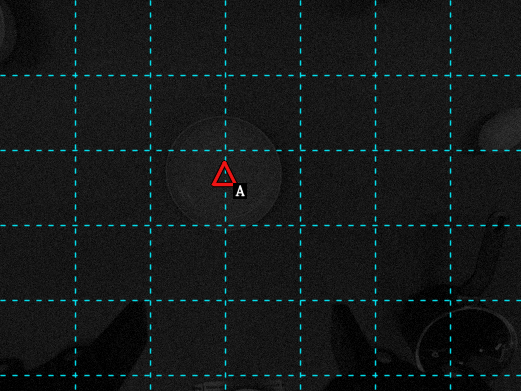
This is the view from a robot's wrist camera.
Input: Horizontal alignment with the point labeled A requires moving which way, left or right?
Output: Left
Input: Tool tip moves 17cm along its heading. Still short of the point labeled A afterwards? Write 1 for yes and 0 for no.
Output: 1
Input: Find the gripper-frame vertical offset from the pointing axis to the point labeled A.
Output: 5.5cm up
